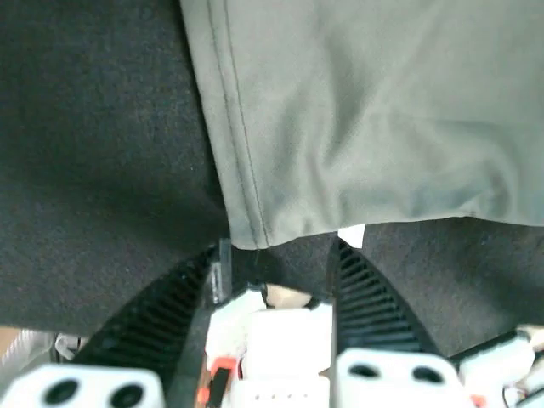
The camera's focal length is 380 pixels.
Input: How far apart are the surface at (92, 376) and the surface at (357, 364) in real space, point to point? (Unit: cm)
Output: 5.1 cm
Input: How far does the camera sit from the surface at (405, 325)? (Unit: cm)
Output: 9.1 cm
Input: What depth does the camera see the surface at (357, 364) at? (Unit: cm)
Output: 7.7 cm
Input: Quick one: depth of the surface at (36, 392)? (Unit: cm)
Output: 6.7 cm
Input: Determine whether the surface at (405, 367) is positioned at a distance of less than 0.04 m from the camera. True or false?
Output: false
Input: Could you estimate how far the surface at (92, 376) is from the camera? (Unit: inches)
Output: 2.8 in
